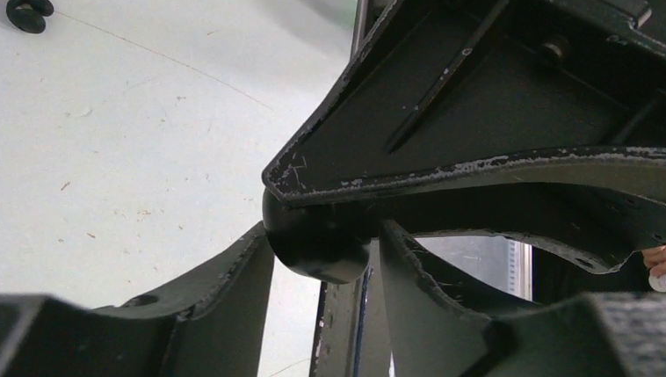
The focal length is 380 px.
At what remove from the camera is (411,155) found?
97 millimetres

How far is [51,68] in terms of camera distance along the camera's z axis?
0.251m

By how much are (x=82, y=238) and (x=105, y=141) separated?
0.232ft

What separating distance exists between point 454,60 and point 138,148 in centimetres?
26.3

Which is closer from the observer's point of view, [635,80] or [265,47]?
[635,80]

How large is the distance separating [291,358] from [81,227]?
21.9 centimetres

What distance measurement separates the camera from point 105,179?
268mm

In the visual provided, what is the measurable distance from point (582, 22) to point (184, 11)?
32.4cm

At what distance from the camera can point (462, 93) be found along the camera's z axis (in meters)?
0.098

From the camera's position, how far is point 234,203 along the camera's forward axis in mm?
338

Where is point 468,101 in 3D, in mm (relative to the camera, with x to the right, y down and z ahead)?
(35, -22, 97)

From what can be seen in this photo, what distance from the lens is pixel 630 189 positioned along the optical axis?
0.282ft

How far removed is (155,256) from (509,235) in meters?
0.248

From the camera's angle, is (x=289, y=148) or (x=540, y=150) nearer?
(x=540, y=150)

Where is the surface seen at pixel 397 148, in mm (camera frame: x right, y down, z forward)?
(17, -11, 98)

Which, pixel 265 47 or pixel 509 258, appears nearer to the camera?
pixel 265 47

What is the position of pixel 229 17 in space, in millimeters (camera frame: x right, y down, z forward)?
(-98, -162, 352)

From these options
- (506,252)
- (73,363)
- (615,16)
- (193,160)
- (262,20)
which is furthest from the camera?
(506,252)

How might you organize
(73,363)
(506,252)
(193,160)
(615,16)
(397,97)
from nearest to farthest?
(73,363) → (615,16) → (397,97) → (193,160) → (506,252)

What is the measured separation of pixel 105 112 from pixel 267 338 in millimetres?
233

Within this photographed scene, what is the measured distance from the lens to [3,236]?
0.227 meters

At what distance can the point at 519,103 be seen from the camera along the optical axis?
9.3cm

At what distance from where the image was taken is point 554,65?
92mm
